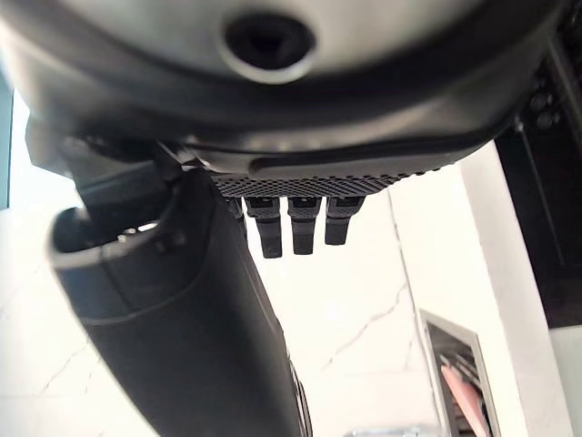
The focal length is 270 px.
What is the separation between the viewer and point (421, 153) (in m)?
0.062

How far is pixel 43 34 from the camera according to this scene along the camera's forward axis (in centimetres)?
3.9

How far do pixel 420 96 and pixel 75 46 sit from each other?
57 mm

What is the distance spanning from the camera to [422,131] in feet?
0.187

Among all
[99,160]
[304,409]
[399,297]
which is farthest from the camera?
[399,297]

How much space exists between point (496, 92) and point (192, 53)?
0.178 ft

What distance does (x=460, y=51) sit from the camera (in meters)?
0.046

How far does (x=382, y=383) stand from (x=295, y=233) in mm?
504

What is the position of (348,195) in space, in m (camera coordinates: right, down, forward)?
(0.023, -0.013, 0.105)

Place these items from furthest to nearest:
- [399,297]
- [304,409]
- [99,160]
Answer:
[399,297] > [304,409] > [99,160]

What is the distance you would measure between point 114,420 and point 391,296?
0.653 meters

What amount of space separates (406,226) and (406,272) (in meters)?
0.117

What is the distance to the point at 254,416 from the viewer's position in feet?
0.226

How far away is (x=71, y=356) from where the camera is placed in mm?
628

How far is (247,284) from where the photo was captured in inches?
2.66

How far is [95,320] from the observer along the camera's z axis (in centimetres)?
5.0

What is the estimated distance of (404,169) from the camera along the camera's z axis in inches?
2.79

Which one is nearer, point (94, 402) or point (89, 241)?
point (89, 241)

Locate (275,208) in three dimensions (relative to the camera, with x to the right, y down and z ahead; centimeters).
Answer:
(-0.7, -1.0, 14.5)

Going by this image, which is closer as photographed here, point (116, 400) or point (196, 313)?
point (196, 313)

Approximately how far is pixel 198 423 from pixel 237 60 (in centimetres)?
7.4

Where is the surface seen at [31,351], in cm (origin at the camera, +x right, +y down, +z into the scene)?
(-60.7, 29.1, 64.1)
